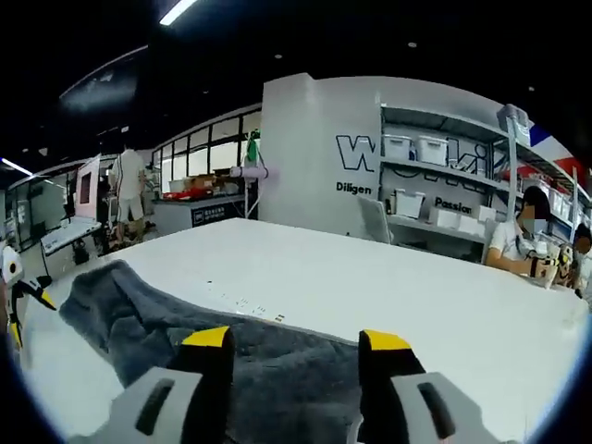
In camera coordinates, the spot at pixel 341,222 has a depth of 248.2 centimetres.
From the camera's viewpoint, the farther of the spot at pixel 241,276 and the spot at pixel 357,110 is the spot at pixel 357,110.
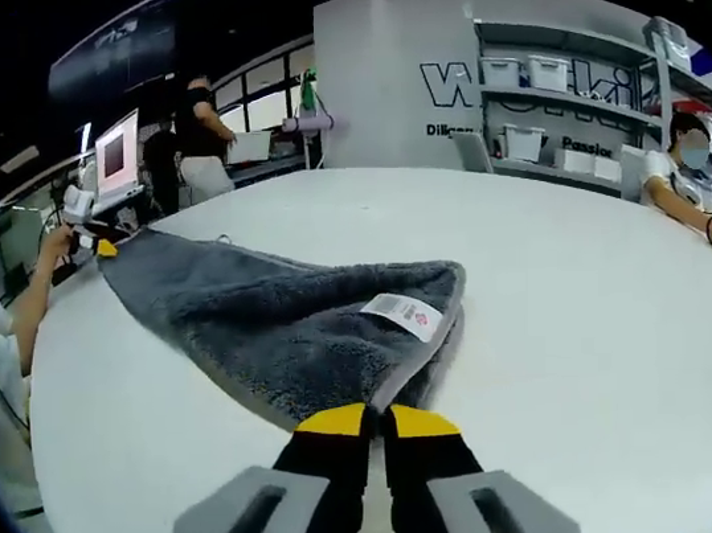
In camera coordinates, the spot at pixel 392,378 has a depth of 11.6 centimetres.
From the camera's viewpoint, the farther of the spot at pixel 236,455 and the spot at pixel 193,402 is the spot at pixel 193,402.
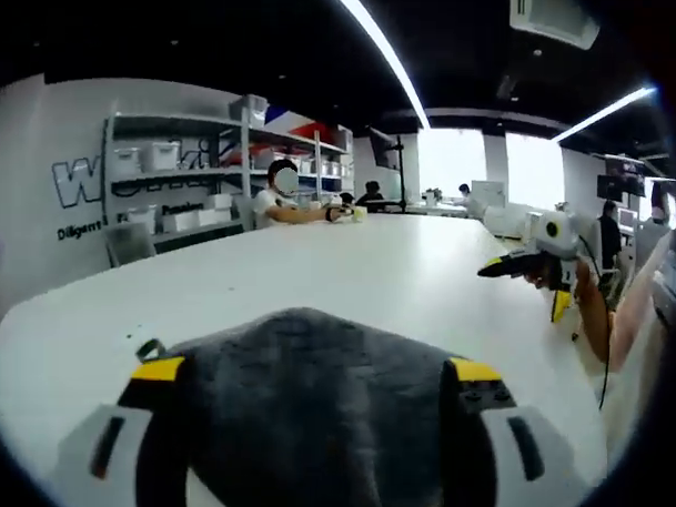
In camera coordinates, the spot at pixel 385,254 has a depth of 66.2 centimetres.
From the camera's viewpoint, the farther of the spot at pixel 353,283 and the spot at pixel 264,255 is the spot at pixel 264,255.
